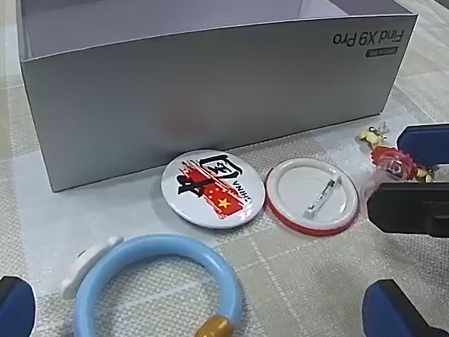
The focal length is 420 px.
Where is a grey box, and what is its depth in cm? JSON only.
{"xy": [155, 57], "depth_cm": 14.4}
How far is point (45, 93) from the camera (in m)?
0.136
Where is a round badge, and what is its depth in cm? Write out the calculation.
Position in the image: (216, 190)
Endpoints: (162, 189), (264, 189)
Span in pixels = 264 - 162 = 102 px
True span ≈ 4.2 cm
Depth = focal length × true span / span in pixels = 420 × 4.2 / 102 = 17.3 cm
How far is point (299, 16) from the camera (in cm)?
27.1
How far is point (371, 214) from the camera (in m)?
0.144
